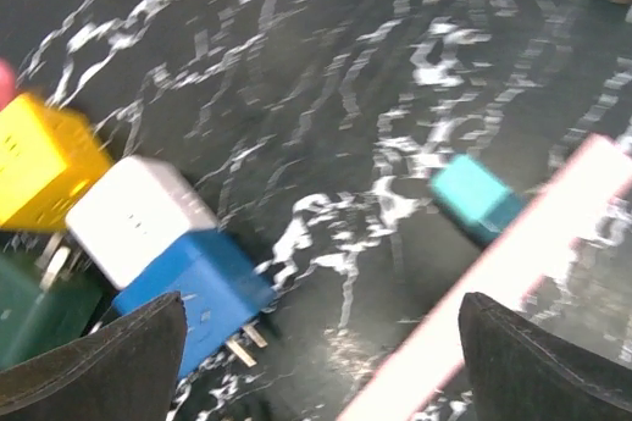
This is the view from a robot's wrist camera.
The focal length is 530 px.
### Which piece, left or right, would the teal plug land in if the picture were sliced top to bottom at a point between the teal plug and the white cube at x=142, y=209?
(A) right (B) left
(A) right

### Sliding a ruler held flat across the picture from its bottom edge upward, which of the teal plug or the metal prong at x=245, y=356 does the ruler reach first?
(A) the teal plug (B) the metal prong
(B) the metal prong

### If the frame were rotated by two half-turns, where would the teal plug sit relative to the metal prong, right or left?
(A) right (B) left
(A) right

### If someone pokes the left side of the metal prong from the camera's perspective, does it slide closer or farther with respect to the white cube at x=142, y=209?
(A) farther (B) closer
(A) farther

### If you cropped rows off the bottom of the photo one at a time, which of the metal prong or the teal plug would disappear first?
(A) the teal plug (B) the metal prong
(B) the metal prong

